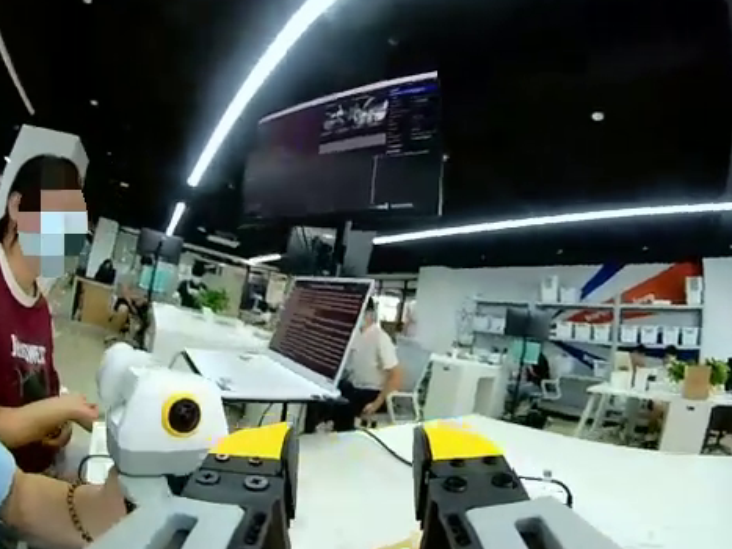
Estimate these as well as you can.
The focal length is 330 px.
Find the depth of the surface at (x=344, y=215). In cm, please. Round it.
The camera is 74 centimeters from the surface at (x=344, y=215).

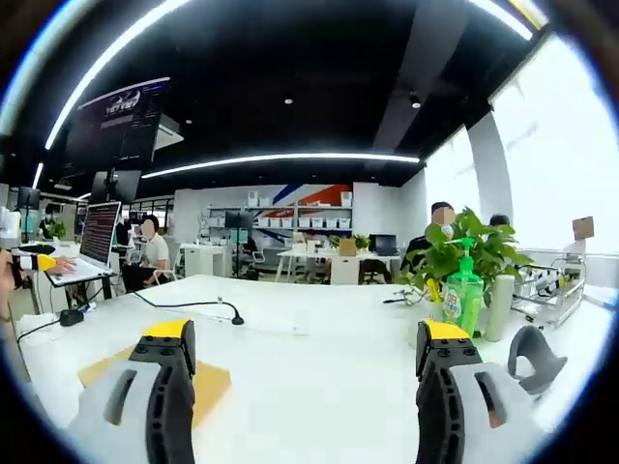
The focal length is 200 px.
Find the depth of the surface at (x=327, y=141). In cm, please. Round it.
The camera is 365 centimeters from the surface at (x=327, y=141).

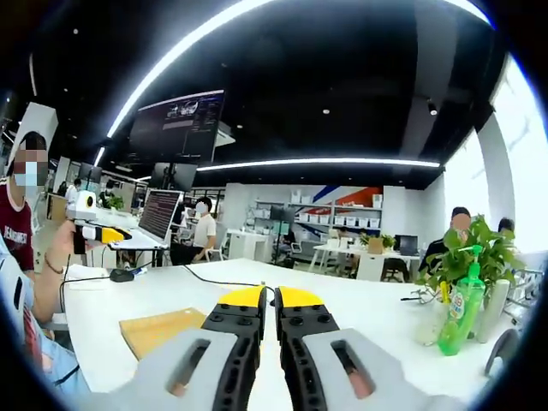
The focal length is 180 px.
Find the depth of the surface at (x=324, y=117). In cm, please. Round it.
The camera is 273 centimeters from the surface at (x=324, y=117).

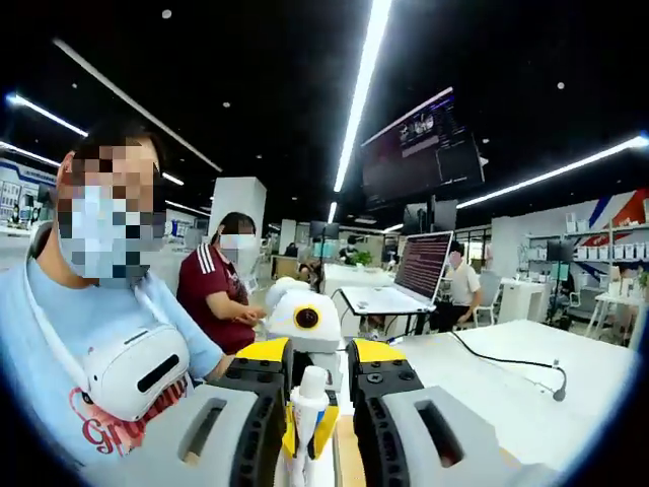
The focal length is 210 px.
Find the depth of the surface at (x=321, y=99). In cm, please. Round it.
The camera is 218 centimeters from the surface at (x=321, y=99).

